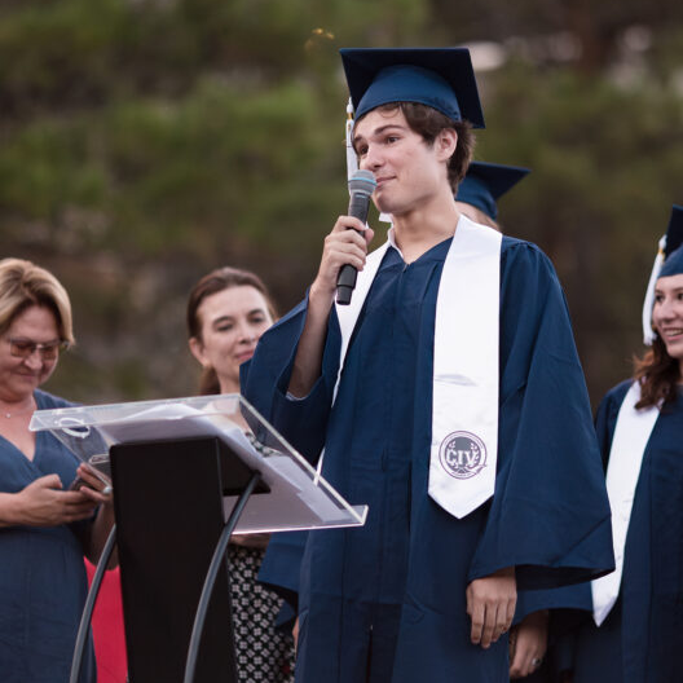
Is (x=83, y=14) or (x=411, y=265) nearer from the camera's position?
(x=411, y=265)

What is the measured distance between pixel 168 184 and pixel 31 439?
12.6m

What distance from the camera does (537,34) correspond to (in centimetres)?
2777

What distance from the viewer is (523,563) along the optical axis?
5.08 m

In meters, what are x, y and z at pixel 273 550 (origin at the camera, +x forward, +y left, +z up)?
(6.73, 0.19, -0.57)

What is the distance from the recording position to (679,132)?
25165 millimetres

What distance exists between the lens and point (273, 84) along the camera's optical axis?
2133 cm

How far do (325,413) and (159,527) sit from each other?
1150 mm

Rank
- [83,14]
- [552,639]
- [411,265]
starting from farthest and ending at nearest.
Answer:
1. [83,14]
2. [552,639]
3. [411,265]

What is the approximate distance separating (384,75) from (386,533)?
1.26 meters

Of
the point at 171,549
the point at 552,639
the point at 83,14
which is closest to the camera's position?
the point at 171,549

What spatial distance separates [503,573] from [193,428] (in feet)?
3.11

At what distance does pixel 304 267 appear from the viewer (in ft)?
76.7

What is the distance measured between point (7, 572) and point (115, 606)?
1247 millimetres

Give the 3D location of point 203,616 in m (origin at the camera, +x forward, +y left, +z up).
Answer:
(4.40, 0.25, -0.49)

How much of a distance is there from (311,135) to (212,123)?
0.94m

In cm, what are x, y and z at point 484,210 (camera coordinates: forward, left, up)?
(872, -51, 47)

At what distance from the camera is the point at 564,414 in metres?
5.38

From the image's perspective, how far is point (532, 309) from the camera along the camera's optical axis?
562 cm

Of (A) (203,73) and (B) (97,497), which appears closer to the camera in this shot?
(B) (97,497)

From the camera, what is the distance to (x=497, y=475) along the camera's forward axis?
5400mm

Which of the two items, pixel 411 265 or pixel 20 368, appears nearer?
pixel 411 265

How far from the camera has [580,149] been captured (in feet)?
79.7
